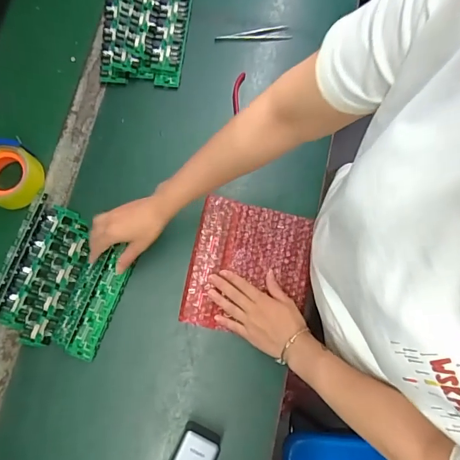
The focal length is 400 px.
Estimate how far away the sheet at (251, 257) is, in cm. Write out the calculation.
Edge pixels: (237, 200), (207, 328)
Physical size across the line of sight ≈ 20.3 cm
Size in pixels = sqrt((237 - 207)^2 + (328 - 200)^2) = 131 px
Distance from the camera = focal length * physical size / size in pixels = 400 * 20.3 / 131 = 62.0 cm
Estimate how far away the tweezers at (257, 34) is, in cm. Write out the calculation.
Edge pixels: (214, 38), (291, 35)
Physical size across the line of sight ≈ 13.5 cm
Size in pixels = sqrt((291 - 214)^2 + (38 - 35)^2) = 77 px
Distance from the camera = focal length * physical size / size in pixels = 400 * 13.5 / 77 = 70.1 cm
